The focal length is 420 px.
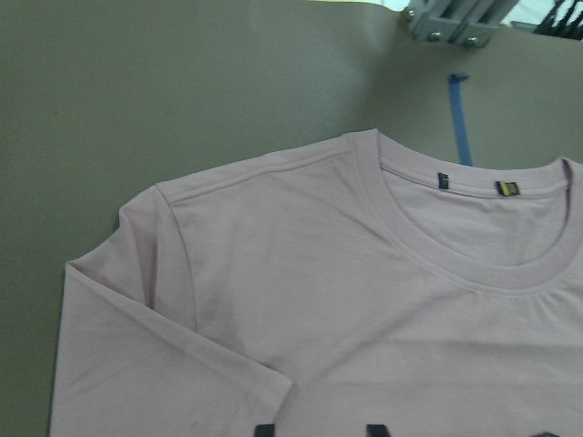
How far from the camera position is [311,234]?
0.27 meters

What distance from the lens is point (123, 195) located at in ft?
0.82

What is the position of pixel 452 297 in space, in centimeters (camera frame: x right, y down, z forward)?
(10.2, 4.9, 27.1)

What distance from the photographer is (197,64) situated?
0.951ft

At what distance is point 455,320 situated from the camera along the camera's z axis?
266 mm

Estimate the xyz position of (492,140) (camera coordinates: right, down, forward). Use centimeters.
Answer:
(15.3, -6.1, 32.4)

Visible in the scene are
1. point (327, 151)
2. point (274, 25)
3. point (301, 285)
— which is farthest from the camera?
point (274, 25)

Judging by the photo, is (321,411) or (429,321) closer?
(321,411)

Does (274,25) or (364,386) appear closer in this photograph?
(364,386)

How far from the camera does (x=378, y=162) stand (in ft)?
0.96

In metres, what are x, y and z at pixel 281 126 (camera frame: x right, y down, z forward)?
(-0.007, -0.065, 0.288)

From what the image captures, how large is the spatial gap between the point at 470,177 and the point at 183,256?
208 millimetres

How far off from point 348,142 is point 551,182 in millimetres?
162

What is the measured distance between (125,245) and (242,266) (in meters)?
0.07

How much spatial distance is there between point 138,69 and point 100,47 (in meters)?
0.03

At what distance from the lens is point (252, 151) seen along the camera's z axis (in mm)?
277

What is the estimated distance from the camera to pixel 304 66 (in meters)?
0.31

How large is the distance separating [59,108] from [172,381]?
0.18 metres

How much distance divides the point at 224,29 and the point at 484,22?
0.644 ft

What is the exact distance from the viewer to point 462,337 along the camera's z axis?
263 mm

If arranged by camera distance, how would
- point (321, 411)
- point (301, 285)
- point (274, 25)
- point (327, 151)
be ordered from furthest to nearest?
point (274, 25)
point (327, 151)
point (301, 285)
point (321, 411)

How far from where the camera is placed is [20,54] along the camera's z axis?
0.867 ft

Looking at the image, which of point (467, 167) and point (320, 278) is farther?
point (467, 167)
